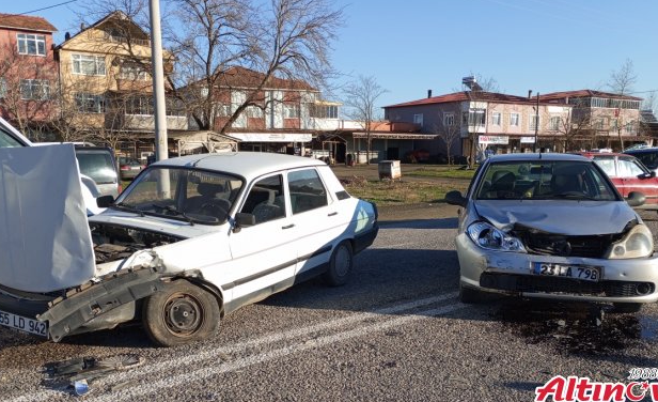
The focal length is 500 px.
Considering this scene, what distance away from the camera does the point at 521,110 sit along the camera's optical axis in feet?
203

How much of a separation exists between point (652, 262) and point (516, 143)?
61461 millimetres

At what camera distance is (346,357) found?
3.97m

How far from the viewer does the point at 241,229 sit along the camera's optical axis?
4.64 meters

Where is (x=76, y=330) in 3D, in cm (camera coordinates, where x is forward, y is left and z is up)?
(365, 184, -95)

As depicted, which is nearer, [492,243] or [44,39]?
[492,243]

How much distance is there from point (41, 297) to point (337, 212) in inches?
131

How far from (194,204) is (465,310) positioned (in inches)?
116

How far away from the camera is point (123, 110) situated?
26535 millimetres

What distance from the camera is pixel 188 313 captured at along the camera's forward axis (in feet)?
13.7

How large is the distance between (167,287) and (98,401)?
0.98 m

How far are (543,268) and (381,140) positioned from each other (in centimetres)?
5462

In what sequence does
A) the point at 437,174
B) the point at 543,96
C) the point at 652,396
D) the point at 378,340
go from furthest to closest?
the point at 543,96 > the point at 437,174 > the point at 378,340 > the point at 652,396

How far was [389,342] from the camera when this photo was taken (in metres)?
4.28

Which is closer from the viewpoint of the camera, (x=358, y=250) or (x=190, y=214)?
(x=190, y=214)

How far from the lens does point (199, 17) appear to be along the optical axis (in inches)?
971

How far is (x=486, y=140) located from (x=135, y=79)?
33.1m

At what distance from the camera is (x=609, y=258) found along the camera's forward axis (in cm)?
445

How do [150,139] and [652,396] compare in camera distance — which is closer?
[652,396]

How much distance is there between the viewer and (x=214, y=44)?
2477 centimetres

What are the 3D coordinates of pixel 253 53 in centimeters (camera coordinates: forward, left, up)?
(2506, 374, 728)

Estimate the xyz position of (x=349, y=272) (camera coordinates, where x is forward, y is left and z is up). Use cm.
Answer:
(638, -26, -90)

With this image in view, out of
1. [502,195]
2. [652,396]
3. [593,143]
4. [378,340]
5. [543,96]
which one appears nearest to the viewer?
[652,396]
